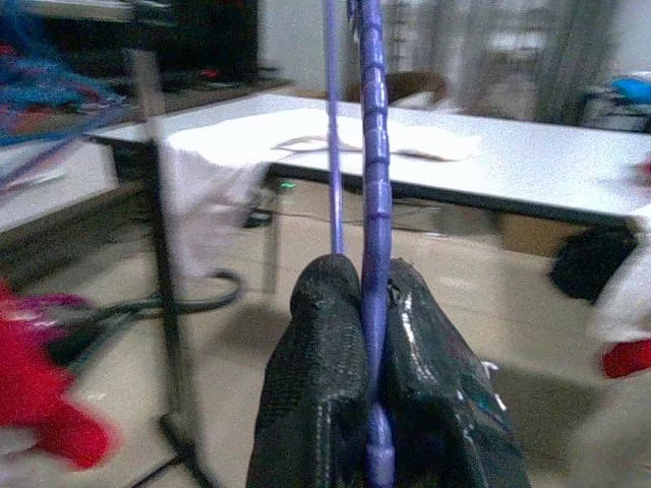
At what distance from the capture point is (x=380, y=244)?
0.255 feet

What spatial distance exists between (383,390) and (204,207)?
598 mm

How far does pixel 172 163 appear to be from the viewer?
0.61 meters

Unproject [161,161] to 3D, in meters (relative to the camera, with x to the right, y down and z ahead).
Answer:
(-0.224, -0.113, 0.556)

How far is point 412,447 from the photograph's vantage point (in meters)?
0.06

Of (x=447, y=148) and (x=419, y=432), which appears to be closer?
(x=419, y=432)

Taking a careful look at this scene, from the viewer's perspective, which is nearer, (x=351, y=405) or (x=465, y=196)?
(x=351, y=405)

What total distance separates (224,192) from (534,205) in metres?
0.42

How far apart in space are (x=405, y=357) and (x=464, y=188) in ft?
1.72

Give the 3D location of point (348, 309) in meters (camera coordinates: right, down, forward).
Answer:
(0.003, 0.011, 0.070)

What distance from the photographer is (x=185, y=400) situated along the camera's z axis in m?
0.78

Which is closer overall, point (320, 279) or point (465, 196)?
point (320, 279)

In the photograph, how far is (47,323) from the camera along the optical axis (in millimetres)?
1030

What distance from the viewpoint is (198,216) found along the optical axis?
24.93 inches

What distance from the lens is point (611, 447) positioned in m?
0.82

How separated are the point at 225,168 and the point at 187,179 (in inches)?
2.51

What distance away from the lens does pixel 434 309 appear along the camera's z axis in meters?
0.07
